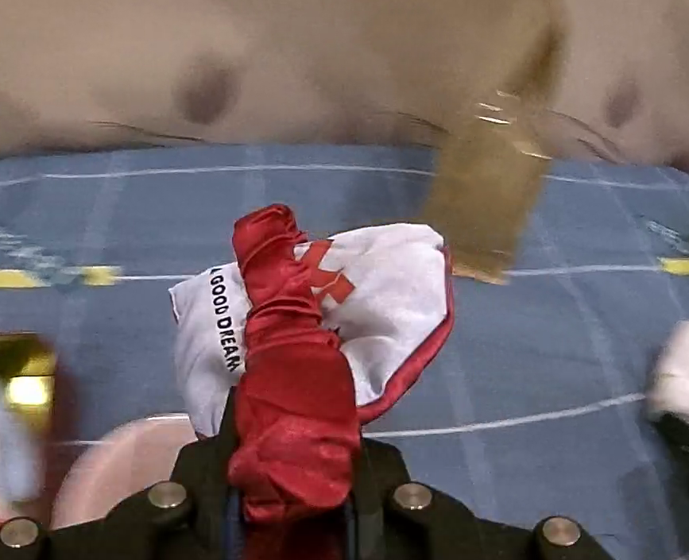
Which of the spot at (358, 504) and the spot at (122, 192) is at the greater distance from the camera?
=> The spot at (122, 192)
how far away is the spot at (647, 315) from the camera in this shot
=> 350 mm
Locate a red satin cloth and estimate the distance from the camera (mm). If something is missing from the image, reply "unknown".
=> (297, 406), 91 mm
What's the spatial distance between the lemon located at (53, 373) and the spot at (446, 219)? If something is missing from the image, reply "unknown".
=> unknown
